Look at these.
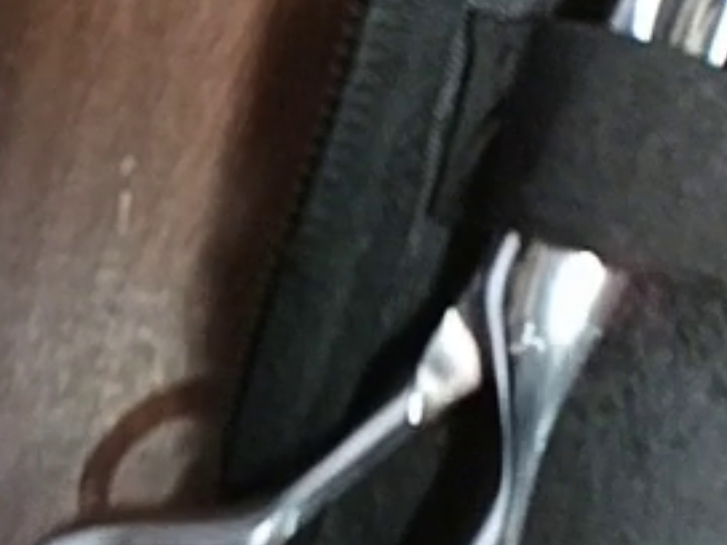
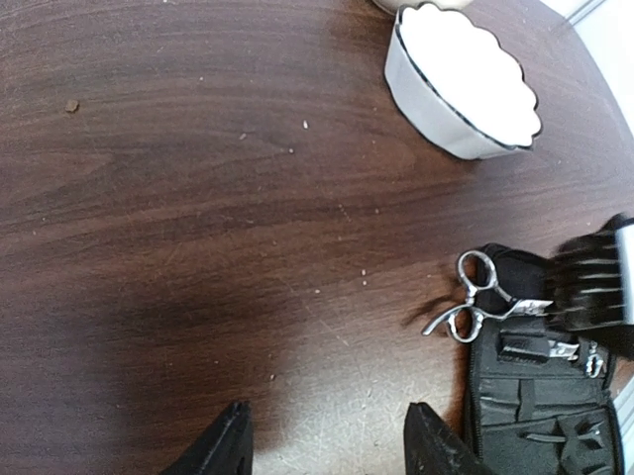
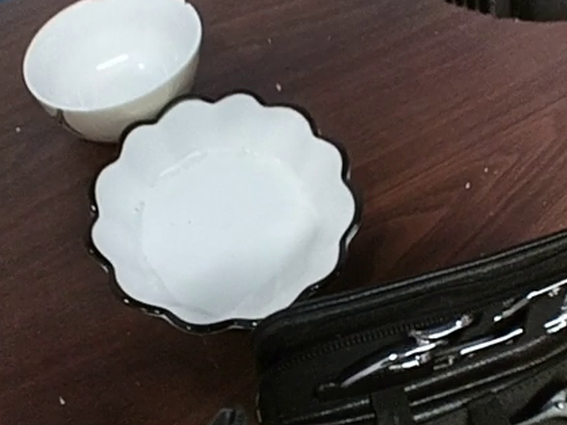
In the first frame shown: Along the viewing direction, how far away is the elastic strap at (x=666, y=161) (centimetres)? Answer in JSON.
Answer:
{"estimate_cm": 7.3}
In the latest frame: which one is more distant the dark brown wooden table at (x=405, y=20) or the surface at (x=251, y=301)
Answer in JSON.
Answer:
{"estimate": "dark brown wooden table at (x=405, y=20)"}
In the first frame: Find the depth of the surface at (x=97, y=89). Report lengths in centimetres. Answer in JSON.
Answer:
{"estimate_cm": 8.3}
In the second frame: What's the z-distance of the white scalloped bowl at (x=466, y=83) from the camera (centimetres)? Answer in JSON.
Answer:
{"estimate_cm": 19.4}
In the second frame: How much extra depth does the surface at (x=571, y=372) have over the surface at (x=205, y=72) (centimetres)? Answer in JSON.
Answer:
{"estimate_cm": 3.3}
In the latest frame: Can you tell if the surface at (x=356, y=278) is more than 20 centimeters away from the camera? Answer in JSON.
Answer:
{"estimate": true}
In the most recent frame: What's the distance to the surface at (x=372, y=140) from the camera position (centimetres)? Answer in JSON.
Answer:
{"estimate_cm": 30.0}
